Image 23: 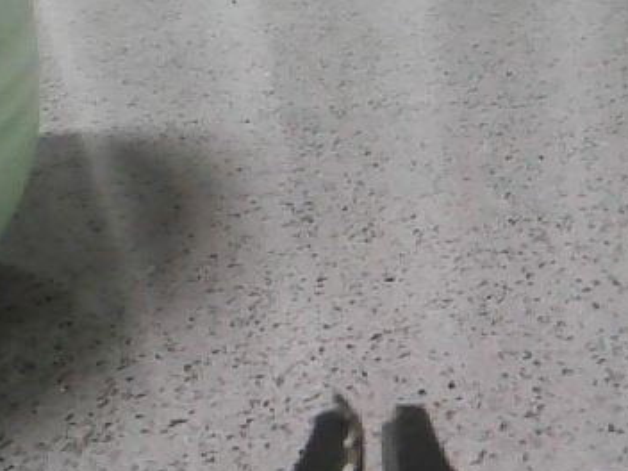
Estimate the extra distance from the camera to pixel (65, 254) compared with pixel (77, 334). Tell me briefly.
4.0 centimeters farther.

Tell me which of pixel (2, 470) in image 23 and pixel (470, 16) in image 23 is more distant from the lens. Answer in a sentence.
That would be pixel (470, 16) in image 23.

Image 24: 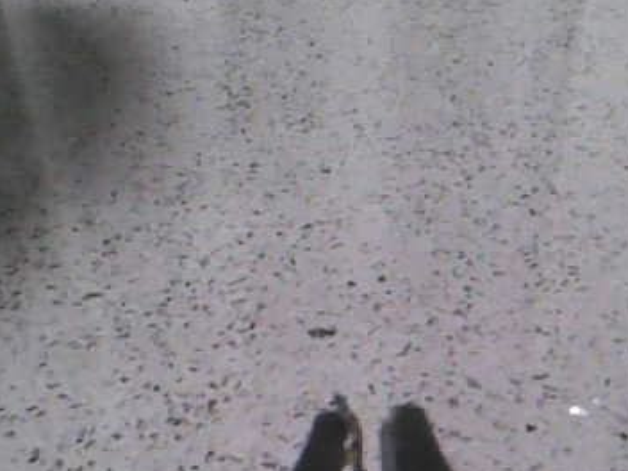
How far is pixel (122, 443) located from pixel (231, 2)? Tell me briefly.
~21.6 centimeters

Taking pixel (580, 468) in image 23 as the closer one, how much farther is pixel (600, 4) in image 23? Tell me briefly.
Roughly 24.3 centimeters farther from the camera.

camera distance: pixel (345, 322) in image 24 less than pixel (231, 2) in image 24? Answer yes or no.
Yes

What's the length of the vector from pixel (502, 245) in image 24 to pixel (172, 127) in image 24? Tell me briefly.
Roughly 10.9 centimeters in a straight line.

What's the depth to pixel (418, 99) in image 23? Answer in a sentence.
Pixel (418, 99) in image 23 sits about 35.8 centimeters away.

